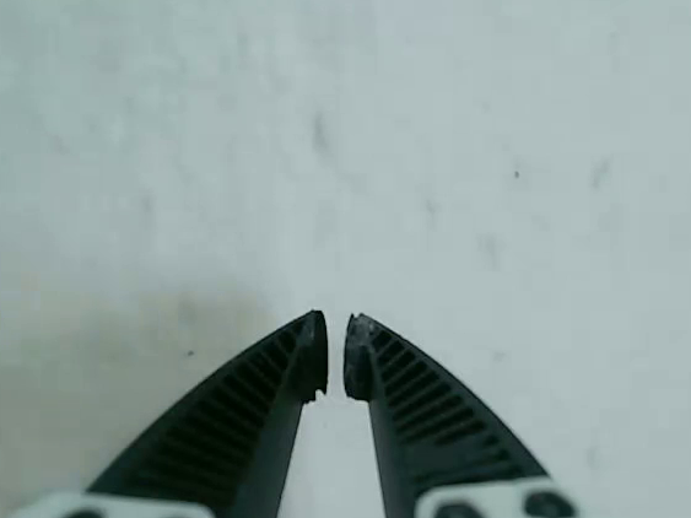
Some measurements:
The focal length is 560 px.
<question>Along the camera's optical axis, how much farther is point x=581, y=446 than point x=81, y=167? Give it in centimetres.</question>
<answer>4.2cm</answer>
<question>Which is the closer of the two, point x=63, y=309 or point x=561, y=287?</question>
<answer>point x=63, y=309</answer>
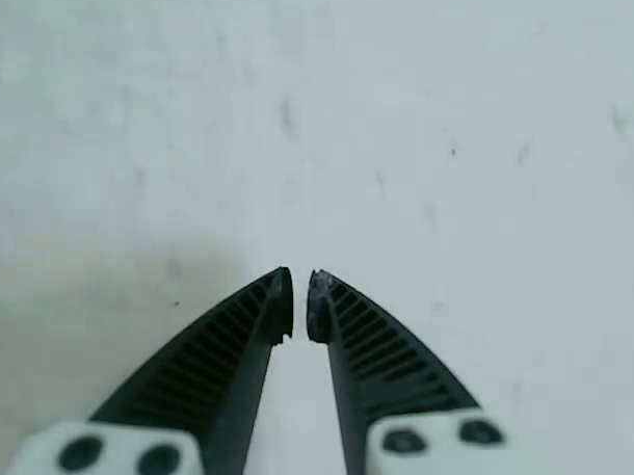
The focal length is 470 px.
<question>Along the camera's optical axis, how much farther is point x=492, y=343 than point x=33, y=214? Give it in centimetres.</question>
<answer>5.2cm</answer>
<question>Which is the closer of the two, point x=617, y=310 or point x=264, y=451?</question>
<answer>point x=264, y=451</answer>
